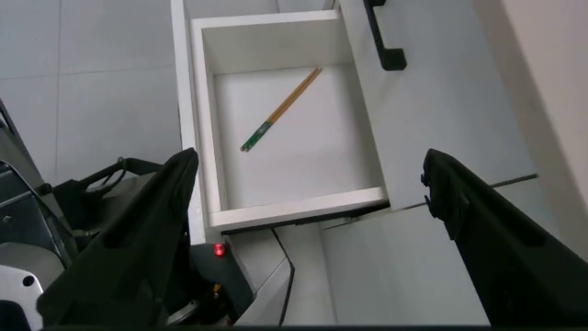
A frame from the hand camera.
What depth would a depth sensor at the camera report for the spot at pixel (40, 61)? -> 40.6 in
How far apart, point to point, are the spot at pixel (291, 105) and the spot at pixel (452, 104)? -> 15.0 in
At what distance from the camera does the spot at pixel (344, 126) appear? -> 23.5 in
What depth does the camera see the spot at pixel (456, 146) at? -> 10.0 in
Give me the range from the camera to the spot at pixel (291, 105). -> 23.6 in
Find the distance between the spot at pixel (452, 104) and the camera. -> 9.8 in
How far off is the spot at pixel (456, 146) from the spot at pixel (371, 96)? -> 6.7 in
